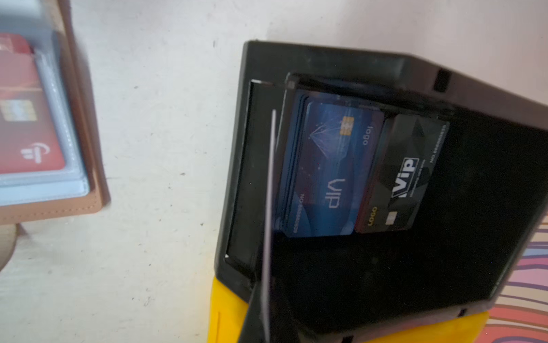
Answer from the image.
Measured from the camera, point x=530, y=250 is 29 centimeters away.
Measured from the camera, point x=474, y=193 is 16 centimeters away.
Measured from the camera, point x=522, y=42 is 20 centimeters away.
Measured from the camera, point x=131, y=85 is 11 centimeters away.
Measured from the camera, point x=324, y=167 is 15 centimeters away.
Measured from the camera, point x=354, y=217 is 17 centimeters away.
